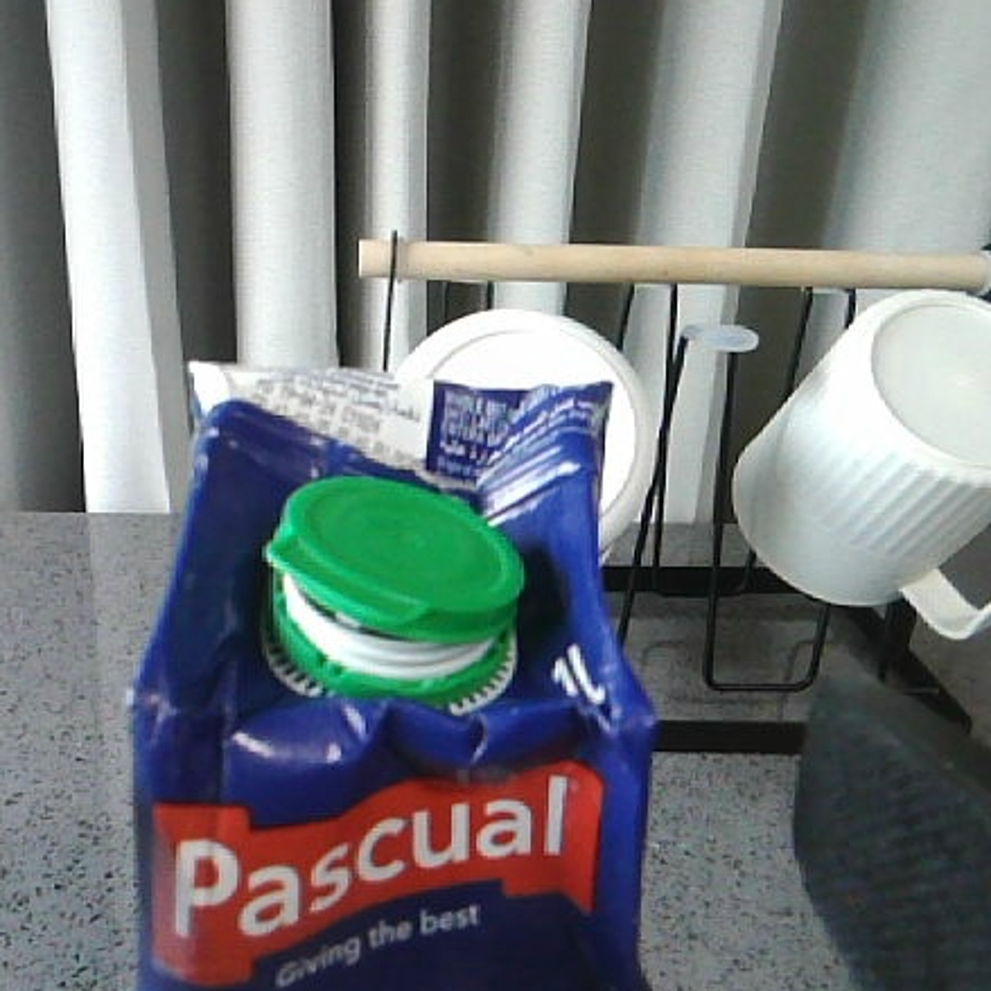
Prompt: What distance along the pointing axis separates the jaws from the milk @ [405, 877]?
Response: Around 0.7 centimeters forward.

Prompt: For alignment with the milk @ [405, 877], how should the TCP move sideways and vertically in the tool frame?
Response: 0.1 centimeters to the left and 1.5 centimeters down to line up with the milk @ [405, 877].

